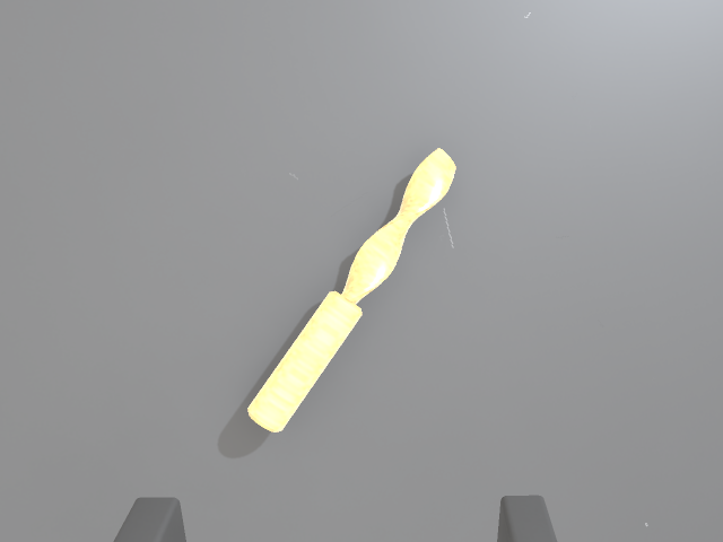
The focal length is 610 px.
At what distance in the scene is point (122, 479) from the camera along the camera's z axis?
14.4 cm

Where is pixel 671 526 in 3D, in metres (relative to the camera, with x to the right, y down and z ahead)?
(0.087, 0.072, 0.167)

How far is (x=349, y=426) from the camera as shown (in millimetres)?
152

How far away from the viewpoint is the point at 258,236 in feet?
0.49

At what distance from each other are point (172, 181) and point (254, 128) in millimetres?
23

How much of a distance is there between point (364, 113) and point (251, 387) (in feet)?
0.24

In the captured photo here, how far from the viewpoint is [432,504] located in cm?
15.6

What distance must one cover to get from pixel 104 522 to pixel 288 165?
92 millimetres

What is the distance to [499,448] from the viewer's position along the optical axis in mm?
159

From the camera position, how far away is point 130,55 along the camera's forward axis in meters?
0.14

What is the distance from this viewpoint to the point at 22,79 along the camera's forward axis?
0.14 m

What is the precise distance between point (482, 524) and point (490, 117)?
106 mm

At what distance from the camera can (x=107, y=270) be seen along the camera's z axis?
0.14m

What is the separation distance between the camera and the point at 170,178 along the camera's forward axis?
0.14 m

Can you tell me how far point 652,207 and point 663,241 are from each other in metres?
0.01

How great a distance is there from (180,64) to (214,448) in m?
0.09

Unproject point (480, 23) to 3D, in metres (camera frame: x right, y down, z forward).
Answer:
(0.031, -0.064, 0.156)

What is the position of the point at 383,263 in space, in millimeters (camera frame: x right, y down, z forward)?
(5, -2, 146)
